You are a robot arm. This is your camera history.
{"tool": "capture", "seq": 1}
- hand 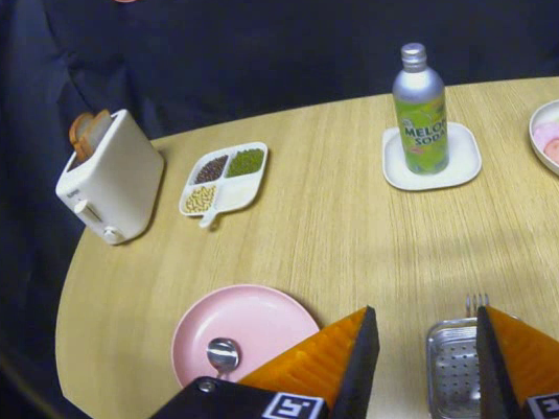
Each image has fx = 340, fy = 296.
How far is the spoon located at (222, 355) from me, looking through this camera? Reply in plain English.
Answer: The camera's distance to the spoon located at (222, 355) comes out to 14.9 in.
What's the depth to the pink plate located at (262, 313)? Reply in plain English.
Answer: From the lens, the pink plate located at (262, 313) is about 15.9 in away.
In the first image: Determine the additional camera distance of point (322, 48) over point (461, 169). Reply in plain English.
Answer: Along the optical axis, point (322, 48) lies beyond point (461, 169) by 9.4 in.
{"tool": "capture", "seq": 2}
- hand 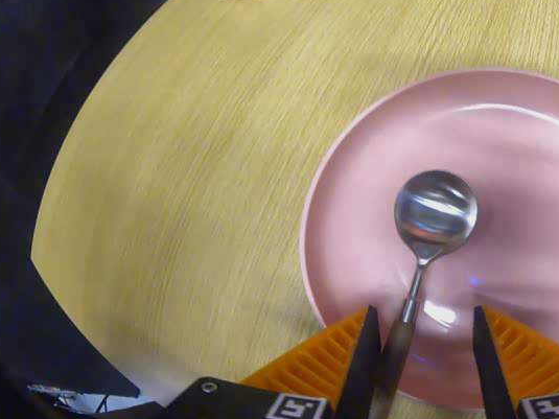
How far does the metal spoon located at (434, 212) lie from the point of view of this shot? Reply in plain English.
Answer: The camera's distance to the metal spoon located at (434, 212) comes out to 6.7 in.
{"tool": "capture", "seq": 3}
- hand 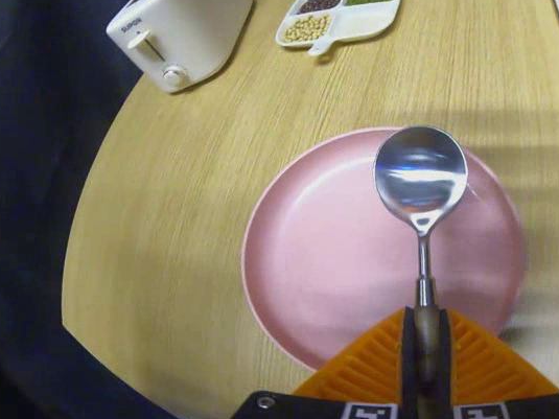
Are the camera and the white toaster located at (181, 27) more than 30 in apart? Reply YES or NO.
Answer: NO
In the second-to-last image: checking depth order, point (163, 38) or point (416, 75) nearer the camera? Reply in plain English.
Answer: Of point (416, 75) and point (163, 38), the one nearer the lens is point (416, 75).
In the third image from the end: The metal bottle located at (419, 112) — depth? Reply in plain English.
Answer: The distance from the camera to the metal bottle located at (419, 112) is 14.2 in.
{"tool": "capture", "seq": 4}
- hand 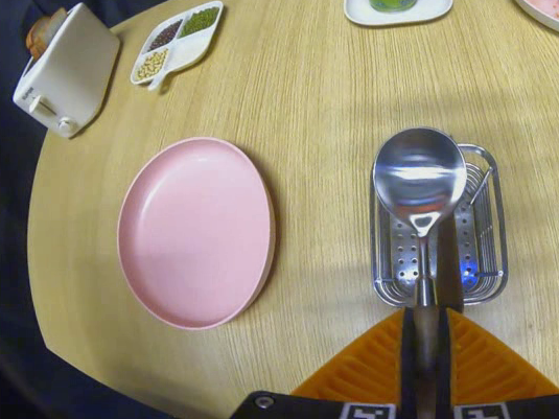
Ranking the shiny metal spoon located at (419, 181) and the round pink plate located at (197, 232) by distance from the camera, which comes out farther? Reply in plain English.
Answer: Comparing how far the shiny metal spoon located at (419, 181) and the round pink plate located at (197, 232) are from the camera, the farther is the round pink plate.
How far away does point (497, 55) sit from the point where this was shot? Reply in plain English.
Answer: The camera sees point (497, 55) at a depth of 11.0 in.
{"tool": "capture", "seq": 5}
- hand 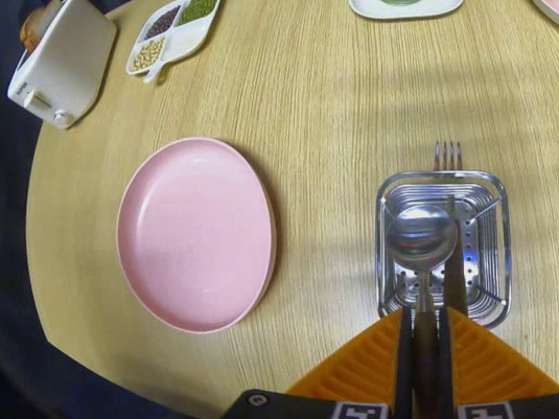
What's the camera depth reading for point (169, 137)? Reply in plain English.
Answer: Point (169, 137) sits 16.4 in from the camera.
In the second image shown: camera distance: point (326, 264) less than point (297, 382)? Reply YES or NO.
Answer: NO
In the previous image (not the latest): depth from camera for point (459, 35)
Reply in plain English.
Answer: Point (459, 35) has a depth from the camera of 12.0 in.
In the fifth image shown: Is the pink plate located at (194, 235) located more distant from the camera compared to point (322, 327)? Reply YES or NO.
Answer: YES
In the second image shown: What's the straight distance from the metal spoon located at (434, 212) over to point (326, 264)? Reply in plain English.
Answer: Going straight from the metal spoon located at (434, 212) to point (326, 264) covers 2.7 in.
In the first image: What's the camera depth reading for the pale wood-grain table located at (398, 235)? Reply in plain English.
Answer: The camera depth at the pale wood-grain table located at (398, 235) is 16.0 in.
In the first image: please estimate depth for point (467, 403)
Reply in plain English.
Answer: The distance between the lens and point (467, 403) is 8.8 in.
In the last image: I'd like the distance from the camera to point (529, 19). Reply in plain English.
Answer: The distance between the lens and point (529, 19) is 10.0 in.
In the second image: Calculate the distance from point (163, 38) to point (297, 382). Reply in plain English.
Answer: From point (163, 38) to point (297, 382) it is 18.2 in.
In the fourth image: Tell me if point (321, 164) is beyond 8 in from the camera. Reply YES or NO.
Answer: YES
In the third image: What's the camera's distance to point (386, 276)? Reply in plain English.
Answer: Point (386, 276) has a depth from the camera of 9.5 in.
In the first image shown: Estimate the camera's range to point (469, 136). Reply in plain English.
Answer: Point (469, 136) sits 17.8 in from the camera.
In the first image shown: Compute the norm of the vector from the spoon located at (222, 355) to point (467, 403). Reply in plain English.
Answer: The real-world distance between the spoon located at (222, 355) and point (467, 403) is approximately 10.7 in.
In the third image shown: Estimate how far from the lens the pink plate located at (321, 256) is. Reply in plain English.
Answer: The camera is separated from the pink plate located at (321, 256) by 10.7 in.
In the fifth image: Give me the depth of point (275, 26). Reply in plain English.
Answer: The distance from the camera to point (275, 26) is 15.6 in.
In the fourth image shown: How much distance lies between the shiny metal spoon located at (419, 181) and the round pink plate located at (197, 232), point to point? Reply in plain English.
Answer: A straight line from the shiny metal spoon located at (419, 181) to the round pink plate located at (197, 232) would be 10.6 in long.
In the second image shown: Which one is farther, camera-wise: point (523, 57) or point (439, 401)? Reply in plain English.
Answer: Measured from the camera, the farther of point (523, 57) and point (439, 401) is point (523, 57).
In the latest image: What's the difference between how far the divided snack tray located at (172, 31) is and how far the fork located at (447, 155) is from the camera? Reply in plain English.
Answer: From the camera, the divided snack tray located at (172, 31) is more distant than the fork located at (447, 155) by 7.5 in.
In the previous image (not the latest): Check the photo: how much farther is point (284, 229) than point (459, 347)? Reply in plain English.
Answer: With point (459, 347) set to zero depth, point (284, 229) sits at 8.9 in.
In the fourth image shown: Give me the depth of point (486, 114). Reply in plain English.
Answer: The range from the camera to point (486, 114) is 10.6 in.
